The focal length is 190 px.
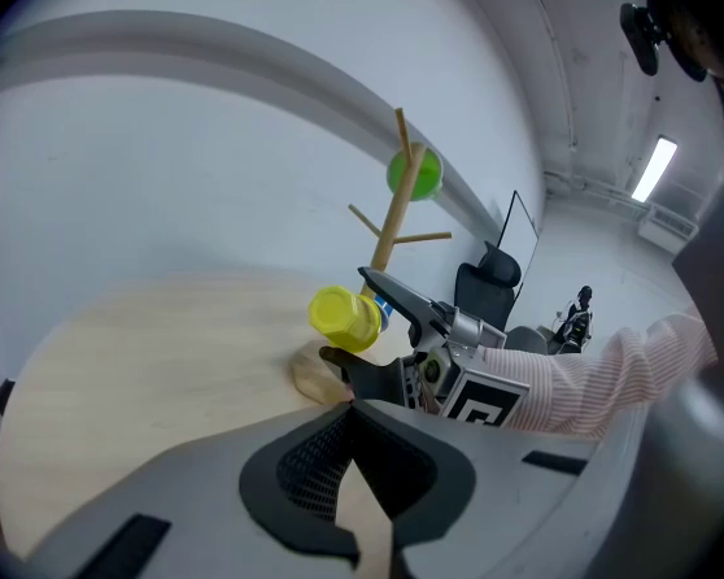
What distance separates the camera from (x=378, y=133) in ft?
2.454

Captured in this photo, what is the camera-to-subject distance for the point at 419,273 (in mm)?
1303

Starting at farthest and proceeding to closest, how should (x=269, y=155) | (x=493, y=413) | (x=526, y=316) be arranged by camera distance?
(x=526, y=316) > (x=269, y=155) > (x=493, y=413)

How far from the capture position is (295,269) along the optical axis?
79.8cm

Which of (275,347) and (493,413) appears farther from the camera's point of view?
(275,347)

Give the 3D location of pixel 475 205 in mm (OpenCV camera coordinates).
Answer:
(828, -613, 1273)

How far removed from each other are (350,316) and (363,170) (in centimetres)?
82.8

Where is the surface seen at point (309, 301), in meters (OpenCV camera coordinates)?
(-0.146, 0.034, 0.529)

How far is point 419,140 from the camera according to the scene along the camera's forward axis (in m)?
0.769

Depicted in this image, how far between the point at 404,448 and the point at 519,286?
267.9 centimetres

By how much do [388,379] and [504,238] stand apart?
1597 mm

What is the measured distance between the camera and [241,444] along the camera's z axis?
2.15 inches

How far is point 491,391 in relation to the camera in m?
0.108

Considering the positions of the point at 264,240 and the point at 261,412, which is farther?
the point at 264,240

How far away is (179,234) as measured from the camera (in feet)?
1.593

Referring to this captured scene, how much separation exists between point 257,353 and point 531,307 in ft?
12.712

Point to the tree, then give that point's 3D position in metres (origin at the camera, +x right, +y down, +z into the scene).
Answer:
(387, 233), at (0.031, -0.069, 0.235)

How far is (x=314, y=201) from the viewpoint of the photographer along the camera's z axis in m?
0.733
